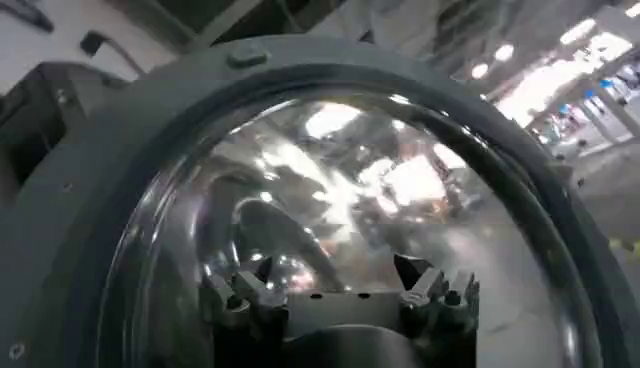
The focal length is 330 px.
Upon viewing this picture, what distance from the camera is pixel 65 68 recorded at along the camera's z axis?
435 mm

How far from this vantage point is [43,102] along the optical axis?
0.415 metres

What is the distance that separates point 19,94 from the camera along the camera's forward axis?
0.411 m
